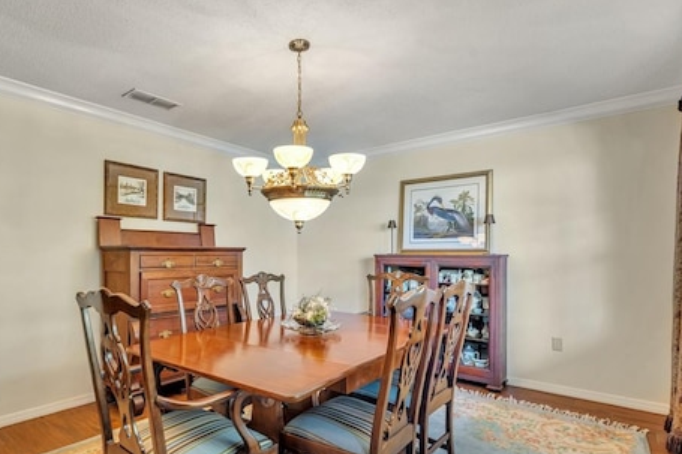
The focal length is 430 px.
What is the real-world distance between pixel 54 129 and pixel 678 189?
170 inches

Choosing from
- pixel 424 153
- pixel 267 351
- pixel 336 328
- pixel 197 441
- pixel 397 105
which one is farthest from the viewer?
pixel 424 153

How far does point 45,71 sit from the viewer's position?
8.58 feet

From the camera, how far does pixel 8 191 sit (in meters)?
2.76

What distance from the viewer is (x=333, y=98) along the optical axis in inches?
130

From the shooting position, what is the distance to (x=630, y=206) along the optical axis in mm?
3618

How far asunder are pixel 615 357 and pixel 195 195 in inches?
153

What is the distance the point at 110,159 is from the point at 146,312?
2.68 m

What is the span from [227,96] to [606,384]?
12.2ft

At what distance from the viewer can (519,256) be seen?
403 cm

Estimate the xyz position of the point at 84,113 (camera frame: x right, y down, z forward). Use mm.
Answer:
(-2041, -903, 3217)

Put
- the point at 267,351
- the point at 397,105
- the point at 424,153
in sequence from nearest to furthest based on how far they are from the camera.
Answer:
the point at 267,351 < the point at 397,105 < the point at 424,153

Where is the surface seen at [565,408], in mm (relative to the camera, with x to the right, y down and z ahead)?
(1691, 1397, 3416)

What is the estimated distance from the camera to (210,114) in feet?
11.6

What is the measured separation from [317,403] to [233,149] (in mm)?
3186

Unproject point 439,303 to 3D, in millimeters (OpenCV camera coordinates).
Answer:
(406, 328, 1852)

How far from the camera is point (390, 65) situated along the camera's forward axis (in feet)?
9.14

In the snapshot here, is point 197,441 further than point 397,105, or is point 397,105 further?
point 397,105

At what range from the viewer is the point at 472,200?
426 cm

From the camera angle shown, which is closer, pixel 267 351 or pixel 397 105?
pixel 267 351

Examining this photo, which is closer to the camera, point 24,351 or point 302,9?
point 302,9

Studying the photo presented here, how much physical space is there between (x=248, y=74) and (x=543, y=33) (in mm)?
1708

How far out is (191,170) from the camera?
13.5 feet
